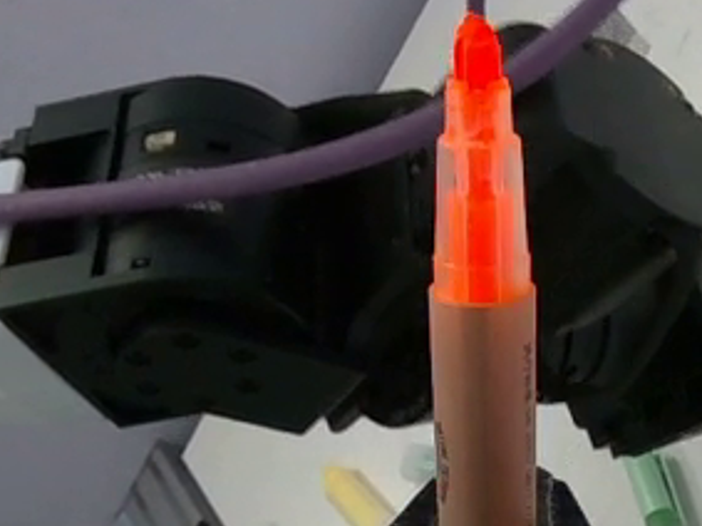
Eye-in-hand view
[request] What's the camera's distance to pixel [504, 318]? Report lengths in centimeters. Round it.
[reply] 9 centimeters
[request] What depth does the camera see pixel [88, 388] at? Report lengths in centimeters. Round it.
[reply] 25 centimeters
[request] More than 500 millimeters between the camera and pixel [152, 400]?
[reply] no
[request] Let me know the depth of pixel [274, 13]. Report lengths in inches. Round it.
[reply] 32 inches
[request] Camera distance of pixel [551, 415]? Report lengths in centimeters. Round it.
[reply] 51 centimeters
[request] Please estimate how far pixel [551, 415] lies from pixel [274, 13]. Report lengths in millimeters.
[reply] 437 millimeters
